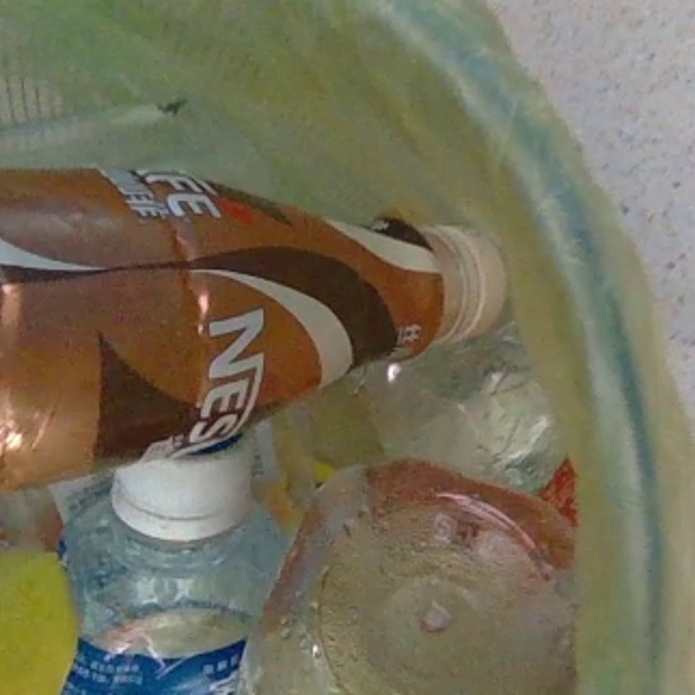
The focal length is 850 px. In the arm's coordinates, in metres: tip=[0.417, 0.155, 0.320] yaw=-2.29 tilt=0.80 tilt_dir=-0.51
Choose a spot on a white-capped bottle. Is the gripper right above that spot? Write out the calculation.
White-capped bottle: at (165, 603)
Where the gripper would land: (578, 576)
Error right in the image ~ -0.087 m
Error up in the image ~ -0.005 m
Image right, in the arm's axes = (cos(yaw), sin(yaw)) = (cos(-2.29), sin(-2.29)) = (-0.659, -0.752)
Image up, in the arm's axes = (-sin(yaw), cos(yaw)) = (0.752, -0.659)
Move = error right * image right + error up * image up = -0.087 * (-0.659, -0.752) + (-0.005) * (0.752, -0.659) = (0.054, 0.069) m
New position = tip + move = (0.417, 0.155) + (0.054, 0.069) = (0.471, 0.224) m
Length of the move = sqrt(0.054**2 + 0.069**2) = 0.088 m
Lined up (within 0.02 m)? 0.088 >= 0.02, so no
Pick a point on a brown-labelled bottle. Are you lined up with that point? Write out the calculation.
Brown-labelled bottle: at (126, 337)
Where the gripper would land: (578, 576)
Error right in the image ~ -0.064 m
Error up in the image ~ 0.038 m
Image right, in the arm's axes = (cos(yaw), sin(yaw)) = (cos(-2.29), sin(-2.29)) = (-0.659, -0.752)
Image up, in the arm's axes = (-sin(yaw), cos(yaw)) = (0.752, -0.659)
Move = error right * image right + error up * image up = -0.064 * (-0.659, -0.752) + 0.038 * (0.752, -0.659) = (0.071, 0.023) m
New position = tip + move = (0.417, 0.155) + (0.071, 0.023) = (0.488, 0.178) m
Length of the move = sqrt(0.071**2 + 0.023**2) = 0.075 m
Lined up (within 0.02 m)? 0.075 >= 0.02, so no
